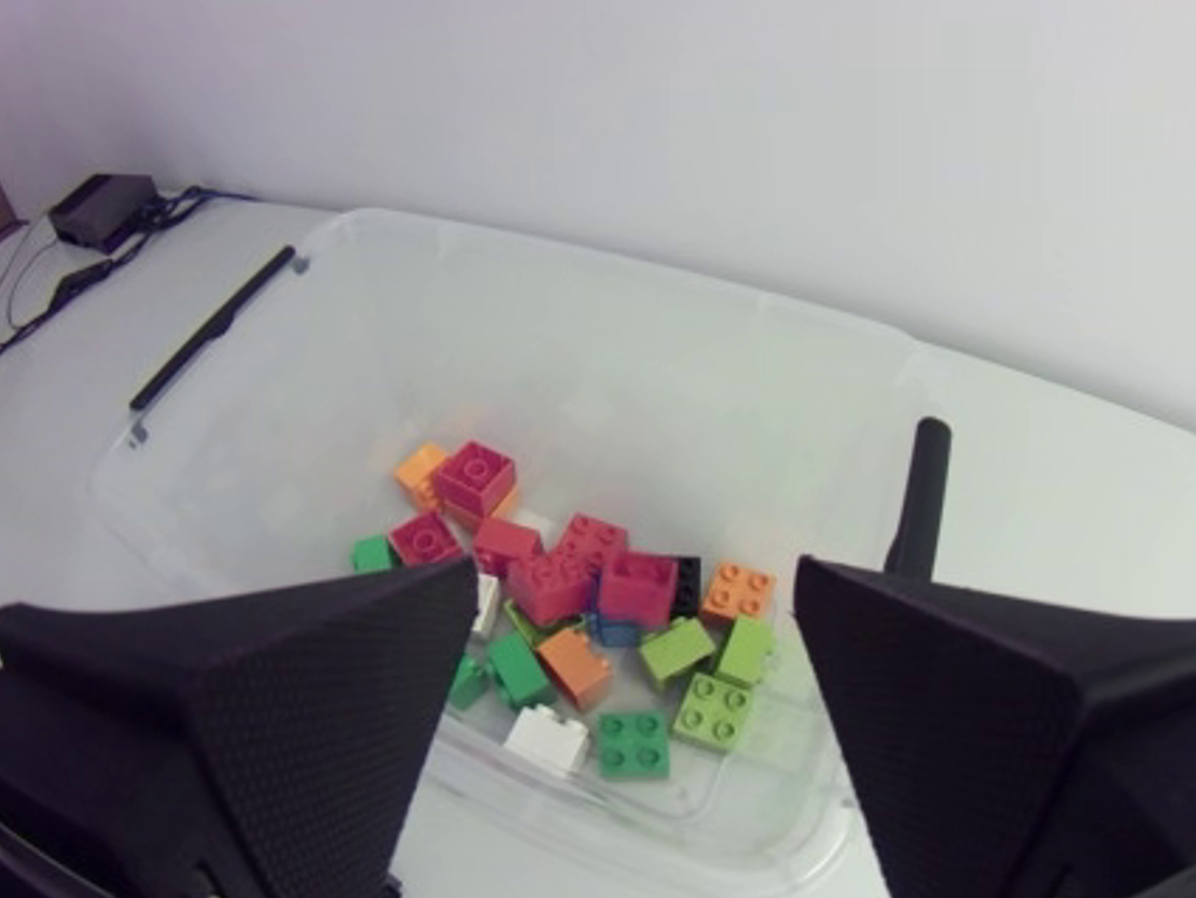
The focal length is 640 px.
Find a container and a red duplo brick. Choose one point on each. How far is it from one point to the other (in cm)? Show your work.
Container: at (699, 406), depth ≈ 26.8 cm
Red duplo brick: at (634, 595), depth ≈ 28.6 cm
Difference in the image plane ≈ 9.1 cm
Depth difference = 28.6 - 26.8 = 1.8 cm
Straight-line distance = √(difference in the image plane² + depth difference²) = √(9.1² + 1.8²) = 9.3 cm
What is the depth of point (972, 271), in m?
0.428
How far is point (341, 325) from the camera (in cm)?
29.3
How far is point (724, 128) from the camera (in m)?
0.427
